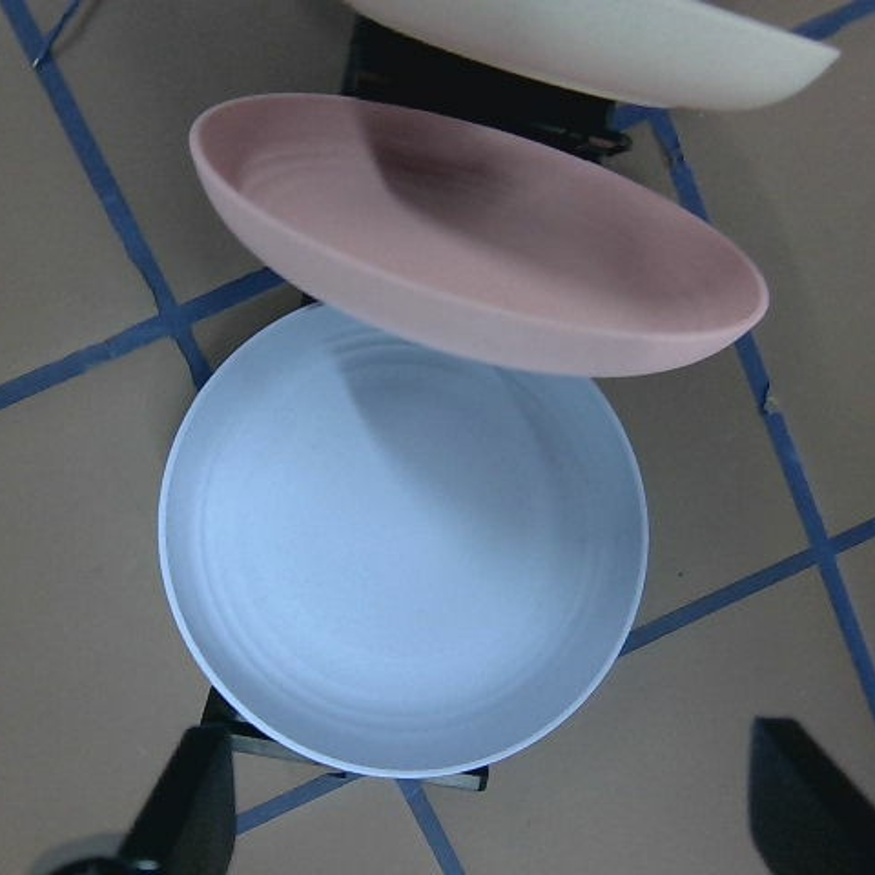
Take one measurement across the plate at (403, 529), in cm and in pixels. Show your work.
Actual size ≈ 20.8 cm
Edges: (163, 490), (632, 622)
Apparent size = √((632 − 163)² + (622 − 490)²) = 487 px
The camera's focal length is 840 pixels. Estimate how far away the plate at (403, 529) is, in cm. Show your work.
Depth = focal length × actual size ÷ apparent size = 840 × 20.8 ÷ 487 = 35.9 cm
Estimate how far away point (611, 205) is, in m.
0.339
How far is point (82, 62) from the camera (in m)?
0.353
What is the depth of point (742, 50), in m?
0.226
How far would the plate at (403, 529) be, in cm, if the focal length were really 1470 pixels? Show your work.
Depth = focal length × actual size ÷ apparent size = 1470 × 20.8 ÷ 487 = 62.8 cm
